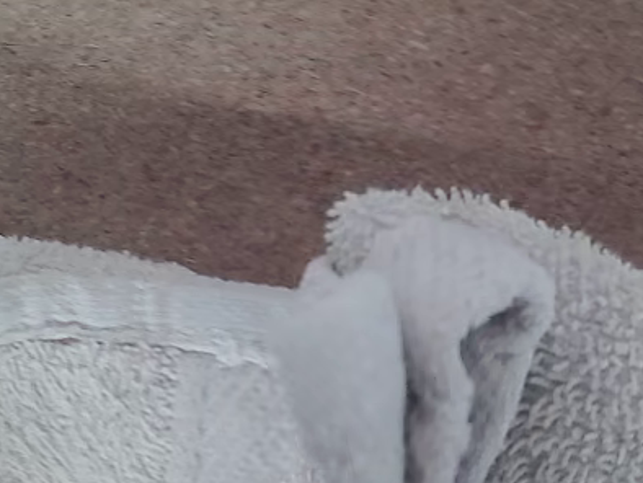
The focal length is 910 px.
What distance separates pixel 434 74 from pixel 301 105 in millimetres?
24

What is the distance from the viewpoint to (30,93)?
0.505ft

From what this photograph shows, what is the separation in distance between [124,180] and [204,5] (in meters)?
0.034

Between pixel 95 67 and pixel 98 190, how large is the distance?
2.2 cm

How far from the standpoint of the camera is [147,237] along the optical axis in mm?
155

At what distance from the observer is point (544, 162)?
155mm

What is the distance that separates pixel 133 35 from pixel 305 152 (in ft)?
0.126

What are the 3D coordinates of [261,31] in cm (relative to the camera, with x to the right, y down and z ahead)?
(-1.1, -3.7, 15.3)

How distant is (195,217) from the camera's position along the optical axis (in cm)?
15.5

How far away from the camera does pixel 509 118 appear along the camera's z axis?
154 millimetres

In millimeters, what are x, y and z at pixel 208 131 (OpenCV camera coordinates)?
(-20, -19, 155)

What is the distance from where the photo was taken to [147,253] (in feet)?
0.511

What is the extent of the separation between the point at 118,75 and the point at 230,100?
0.070 feet

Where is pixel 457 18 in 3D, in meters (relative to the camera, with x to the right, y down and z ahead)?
(0.023, -0.040, 0.153)

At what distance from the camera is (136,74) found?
0.505 feet

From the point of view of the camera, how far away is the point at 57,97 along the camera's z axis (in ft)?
0.505

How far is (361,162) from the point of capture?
15.5 cm

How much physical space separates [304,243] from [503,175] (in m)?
0.037
